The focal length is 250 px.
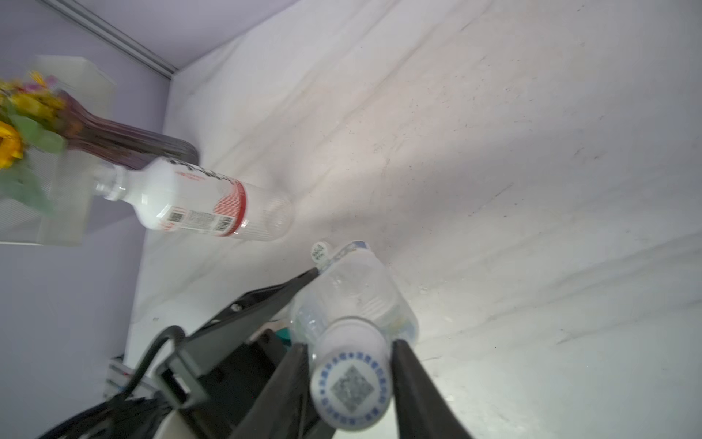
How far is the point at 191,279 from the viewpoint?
0.498 meters

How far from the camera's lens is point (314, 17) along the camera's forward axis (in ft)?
1.482

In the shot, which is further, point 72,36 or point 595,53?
point 72,36

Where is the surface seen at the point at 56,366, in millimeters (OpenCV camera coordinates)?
(-610, 299, 517)

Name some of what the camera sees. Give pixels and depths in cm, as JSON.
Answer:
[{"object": "cap", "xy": [351, 379], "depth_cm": 7.9}, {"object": "vase", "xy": [125, 145], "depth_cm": 44.8}]

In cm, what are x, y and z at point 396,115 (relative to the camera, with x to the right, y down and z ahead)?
(6.8, -12.8, 34.2)

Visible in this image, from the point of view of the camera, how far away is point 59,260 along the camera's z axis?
0.519 metres

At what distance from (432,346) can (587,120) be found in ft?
0.879

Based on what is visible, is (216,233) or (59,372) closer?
(216,233)

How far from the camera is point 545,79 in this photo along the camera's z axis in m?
0.265

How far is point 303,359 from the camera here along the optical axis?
0.293ft

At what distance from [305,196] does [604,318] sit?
36.1 cm

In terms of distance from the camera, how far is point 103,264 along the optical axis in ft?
1.888

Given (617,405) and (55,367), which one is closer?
(617,405)

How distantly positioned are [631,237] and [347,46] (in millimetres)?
417

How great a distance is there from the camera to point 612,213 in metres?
0.224

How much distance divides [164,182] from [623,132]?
0.440m

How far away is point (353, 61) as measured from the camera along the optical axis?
1.287ft
